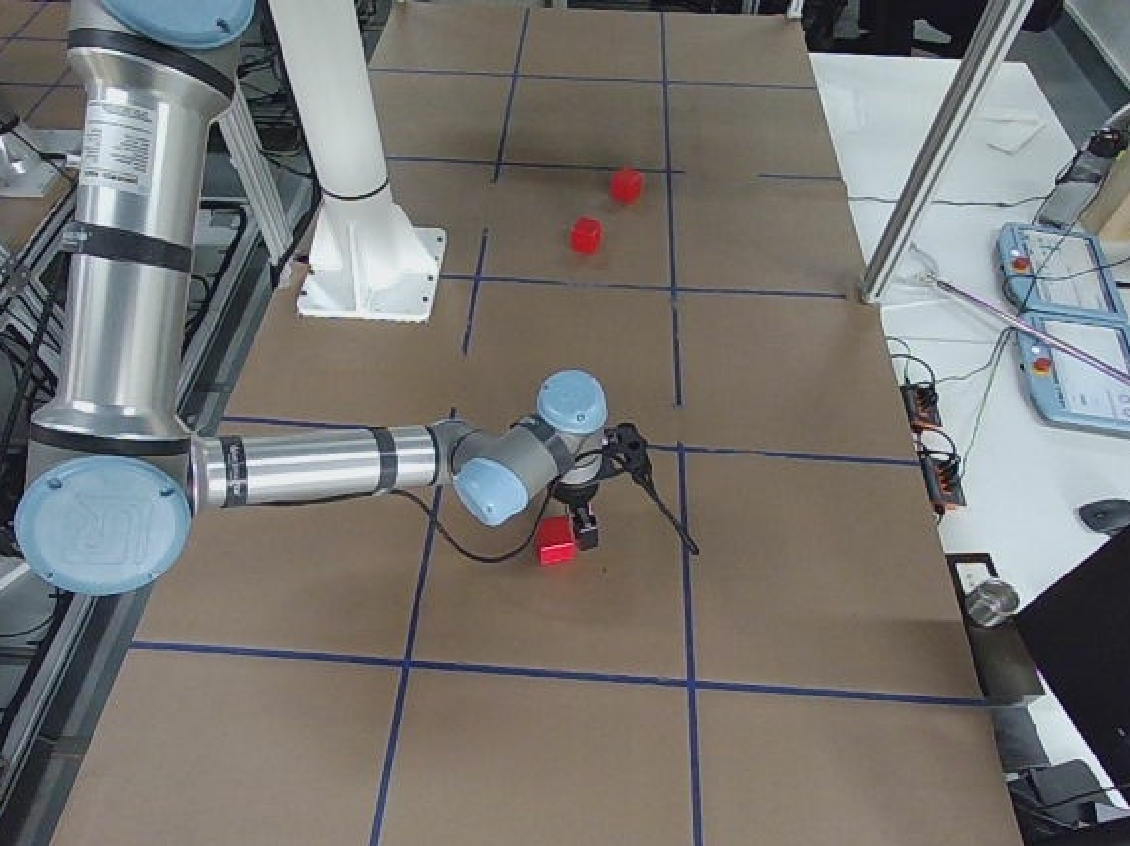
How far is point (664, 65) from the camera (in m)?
1.973
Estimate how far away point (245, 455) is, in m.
0.757
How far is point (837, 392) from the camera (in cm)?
130.9
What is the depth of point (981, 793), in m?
0.925
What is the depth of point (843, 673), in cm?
101.4
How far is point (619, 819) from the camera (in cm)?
91.0
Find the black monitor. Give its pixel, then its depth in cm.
(1103, 638), 85.8 cm
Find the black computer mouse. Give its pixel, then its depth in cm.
(1109, 516), 125.8 cm
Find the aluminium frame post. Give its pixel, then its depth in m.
(997, 30), 1.017 m
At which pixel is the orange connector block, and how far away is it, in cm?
(920, 396), 138.6 cm
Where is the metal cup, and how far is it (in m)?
(991, 603), 1.085 m
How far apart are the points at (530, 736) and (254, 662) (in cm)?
40.3
